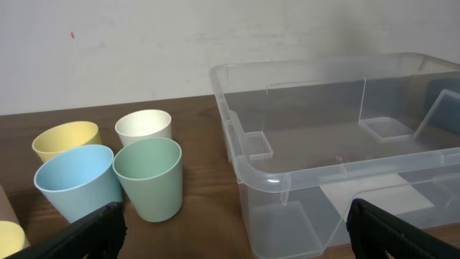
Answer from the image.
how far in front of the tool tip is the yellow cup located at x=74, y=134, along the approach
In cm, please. Around 22.8 cm forward.
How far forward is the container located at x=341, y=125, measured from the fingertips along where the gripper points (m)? I'd say 0.351 m.
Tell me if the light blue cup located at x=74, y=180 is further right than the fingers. no
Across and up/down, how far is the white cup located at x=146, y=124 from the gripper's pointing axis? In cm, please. To line the gripper up with the white cup located at x=146, y=124 in its own frame, it should move 13.3 cm left and 8.1 cm down.
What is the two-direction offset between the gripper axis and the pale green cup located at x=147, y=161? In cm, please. To center the pale green cup located at x=147, y=161 on the tool axis, the gripper moves 11.0 cm left and 10.1 cm down.
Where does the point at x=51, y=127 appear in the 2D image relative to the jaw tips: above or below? In the 2D image, the point at x=51, y=127 is above the jaw tips.
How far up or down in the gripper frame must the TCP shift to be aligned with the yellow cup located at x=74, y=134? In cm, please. The gripper's vertical error to the yellow cup located at x=74, y=134, expressed in its own frame, is 8.1 cm down.
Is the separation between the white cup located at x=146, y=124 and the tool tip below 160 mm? no
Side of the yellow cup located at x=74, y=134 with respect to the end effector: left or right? left
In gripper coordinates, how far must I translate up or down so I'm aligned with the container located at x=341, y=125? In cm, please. In the tool frame, the vertical correction needed to align with the container located at x=341, y=125 is 12.4 cm down.
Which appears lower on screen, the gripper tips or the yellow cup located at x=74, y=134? In the frame, the gripper tips appear lower than the yellow cup located at x=74, y=134.
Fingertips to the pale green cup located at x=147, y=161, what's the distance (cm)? My estimate: 24.0 cm.
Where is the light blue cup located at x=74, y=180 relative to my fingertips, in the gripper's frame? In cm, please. You'd move 19.4 cm left, 10.9 cm down and 15.8 cm forward.
